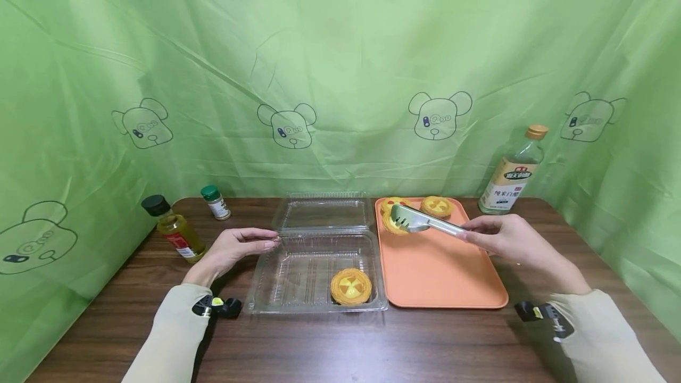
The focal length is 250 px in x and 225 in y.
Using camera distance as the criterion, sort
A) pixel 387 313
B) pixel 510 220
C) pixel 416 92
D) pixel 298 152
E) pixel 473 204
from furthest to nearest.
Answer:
pixel 473 204
pixel 298 152
pixel 416 92
pixel 387 313
pixel 510 220

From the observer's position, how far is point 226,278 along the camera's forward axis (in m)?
0.496

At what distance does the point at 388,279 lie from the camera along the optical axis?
474 millimetres

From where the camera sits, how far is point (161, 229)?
1.515ft

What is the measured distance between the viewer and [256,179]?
2.116 feet

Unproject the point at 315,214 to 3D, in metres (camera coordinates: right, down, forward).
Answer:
(-0.070, 0.068, 0.636)

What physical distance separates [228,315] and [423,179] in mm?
530

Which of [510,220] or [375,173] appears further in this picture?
[375,173]

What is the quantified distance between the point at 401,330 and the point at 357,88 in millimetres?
486

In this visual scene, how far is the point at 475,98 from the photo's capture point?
483mm

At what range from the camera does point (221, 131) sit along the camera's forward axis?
1.803 feet

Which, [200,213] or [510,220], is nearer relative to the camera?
[510,220]

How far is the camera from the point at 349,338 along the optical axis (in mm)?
403

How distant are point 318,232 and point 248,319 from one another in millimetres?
219

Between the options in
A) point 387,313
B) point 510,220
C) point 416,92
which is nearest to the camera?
point 510,220

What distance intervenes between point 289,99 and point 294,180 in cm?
22.7

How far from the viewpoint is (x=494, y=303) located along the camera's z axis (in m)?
0.429

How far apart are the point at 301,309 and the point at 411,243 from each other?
0.910ft

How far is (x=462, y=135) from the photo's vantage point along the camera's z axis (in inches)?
21.09

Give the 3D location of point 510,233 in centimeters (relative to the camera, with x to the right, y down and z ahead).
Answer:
(25.8, 7.2, 37.9)

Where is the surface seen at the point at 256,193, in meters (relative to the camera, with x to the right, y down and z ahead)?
(-0.238, 0.010, 0.685)

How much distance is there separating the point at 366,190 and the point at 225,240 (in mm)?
359
